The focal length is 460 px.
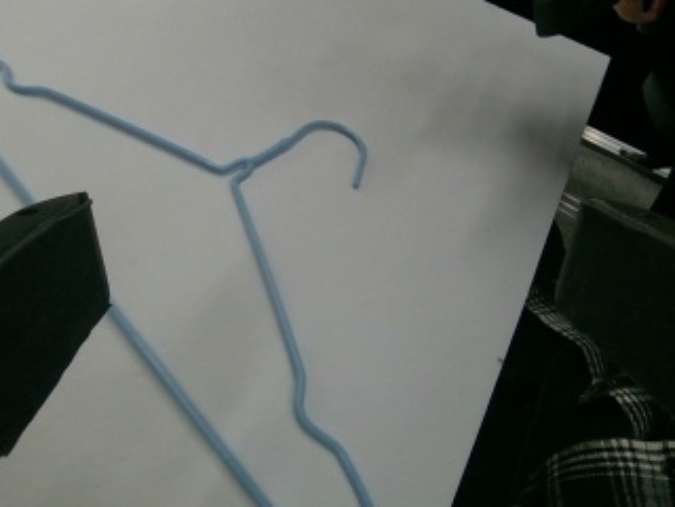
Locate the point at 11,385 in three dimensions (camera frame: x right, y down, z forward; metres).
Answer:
(-0.046, 0.019, 0.061)

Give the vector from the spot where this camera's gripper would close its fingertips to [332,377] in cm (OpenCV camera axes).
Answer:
(0.0, 6.4, 11.5)

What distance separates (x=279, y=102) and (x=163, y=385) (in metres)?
0.216

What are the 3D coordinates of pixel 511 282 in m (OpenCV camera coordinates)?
(0.106, 0.017, 0.287)

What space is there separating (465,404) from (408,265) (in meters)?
0.083

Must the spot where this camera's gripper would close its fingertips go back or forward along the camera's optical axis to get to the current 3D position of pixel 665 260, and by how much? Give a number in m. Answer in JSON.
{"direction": "back", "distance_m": 0.036}

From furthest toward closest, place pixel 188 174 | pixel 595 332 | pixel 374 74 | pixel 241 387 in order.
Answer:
pixel 374 74, pixel 188 174, pixel 241 387, pixel 595 332

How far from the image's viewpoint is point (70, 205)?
77 mm

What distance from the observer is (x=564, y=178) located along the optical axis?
1.176 ft

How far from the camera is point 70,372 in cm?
19.1

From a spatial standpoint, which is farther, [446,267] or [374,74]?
[374,74]

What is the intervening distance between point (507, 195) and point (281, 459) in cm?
23.7

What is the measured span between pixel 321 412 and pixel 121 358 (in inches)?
3.73

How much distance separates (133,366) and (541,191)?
0.295 meters

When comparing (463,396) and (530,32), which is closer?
(463,396)

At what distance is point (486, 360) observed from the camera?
250 millimetres

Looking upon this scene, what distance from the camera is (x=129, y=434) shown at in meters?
0.184

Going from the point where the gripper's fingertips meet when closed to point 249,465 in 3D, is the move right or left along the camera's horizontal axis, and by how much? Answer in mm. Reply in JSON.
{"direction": "left", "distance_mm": 34}

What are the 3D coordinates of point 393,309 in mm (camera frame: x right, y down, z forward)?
(30, 31, 254)

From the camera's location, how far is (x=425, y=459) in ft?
0.693

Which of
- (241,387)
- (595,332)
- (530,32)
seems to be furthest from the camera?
(530,32)

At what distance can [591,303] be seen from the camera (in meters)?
0.086

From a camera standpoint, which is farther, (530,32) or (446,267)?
(530,32)

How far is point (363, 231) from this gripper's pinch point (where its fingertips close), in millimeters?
174

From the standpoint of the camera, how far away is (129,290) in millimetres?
220

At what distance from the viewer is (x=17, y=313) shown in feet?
0.206

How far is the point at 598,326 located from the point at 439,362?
0.538 feet
